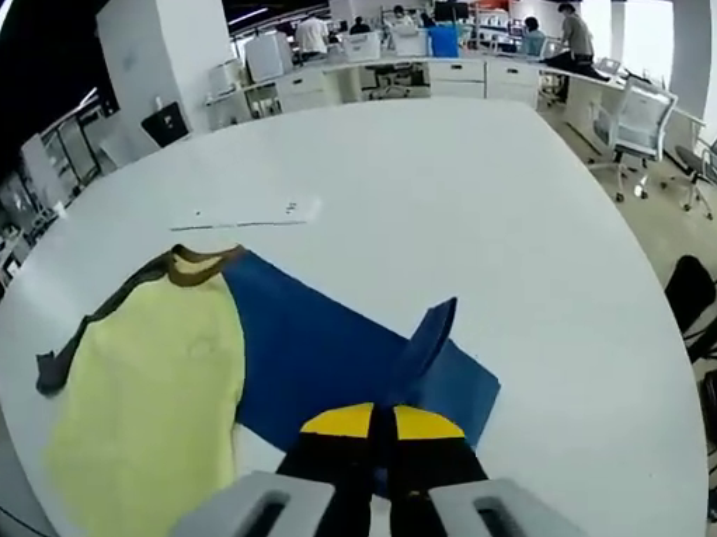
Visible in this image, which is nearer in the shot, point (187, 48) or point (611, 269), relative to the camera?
point (611, 269)

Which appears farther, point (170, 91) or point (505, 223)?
point (170, 91)

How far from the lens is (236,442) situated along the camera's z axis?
0.193m

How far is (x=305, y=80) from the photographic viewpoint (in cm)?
188.4

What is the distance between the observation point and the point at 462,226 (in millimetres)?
330

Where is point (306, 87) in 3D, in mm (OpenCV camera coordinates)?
(-415, -1372, 1928)

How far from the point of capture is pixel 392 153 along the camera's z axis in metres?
0.497

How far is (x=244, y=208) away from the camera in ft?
1.485

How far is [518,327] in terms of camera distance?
22.6 centimetres

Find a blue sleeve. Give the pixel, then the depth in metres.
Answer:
(320, 351), 0.239 metres

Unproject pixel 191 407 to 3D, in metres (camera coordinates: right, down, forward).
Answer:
(-0.153, 0.125, 0.217)

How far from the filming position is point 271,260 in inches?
13.62

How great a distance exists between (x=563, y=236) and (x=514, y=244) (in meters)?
0.071

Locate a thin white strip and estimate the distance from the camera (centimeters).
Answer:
(250, 213), 43.4 centimeters

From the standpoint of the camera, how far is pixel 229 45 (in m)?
2.311

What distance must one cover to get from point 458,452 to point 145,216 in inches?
28.70

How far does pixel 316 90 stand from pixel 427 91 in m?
2.196

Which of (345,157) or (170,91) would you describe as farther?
(170,91)

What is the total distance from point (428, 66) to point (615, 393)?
83.09 inches
